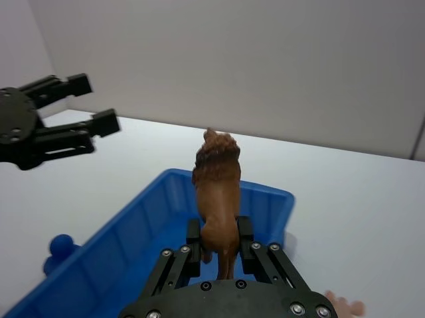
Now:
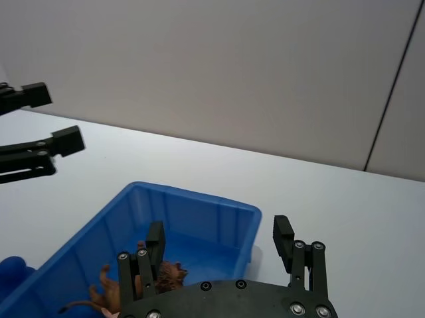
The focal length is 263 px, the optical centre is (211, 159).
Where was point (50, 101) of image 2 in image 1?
[91, 90]
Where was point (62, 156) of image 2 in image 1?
[101, 136]
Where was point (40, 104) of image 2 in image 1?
[83, 93]
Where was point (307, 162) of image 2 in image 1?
[345, 150]
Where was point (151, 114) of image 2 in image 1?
[184, 105]
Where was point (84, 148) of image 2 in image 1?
[119, 129]
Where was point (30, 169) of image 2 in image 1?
[73, 149]
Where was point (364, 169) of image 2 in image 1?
[411, 157]
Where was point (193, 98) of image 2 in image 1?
[226, 87]
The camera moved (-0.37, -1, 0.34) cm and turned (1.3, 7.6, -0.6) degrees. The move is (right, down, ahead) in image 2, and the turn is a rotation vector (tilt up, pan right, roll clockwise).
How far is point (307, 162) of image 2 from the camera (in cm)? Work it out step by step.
Same point in image 1: (345, 150)
Lens distortion: small
Without the rotation = (345, 150) rotated by (-1.3, -7.6, 0.6) degrees = (304, 157)
Parallax in y = 157 − 162 = -5 px, too small to triangulate
Estimated depth ≈ 52.0 cm
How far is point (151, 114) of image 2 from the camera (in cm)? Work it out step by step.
Same point in image 1: (184, 105)
Lens distortion: small
Without the rotation = (184, 105) rotated by (-1.3, -7.6, 0.6) degrees = (149, 110)
Parallax in y = 110 − 114 = -4 px, too small to triangulate
Estimated depth ≈ 62.1 cm
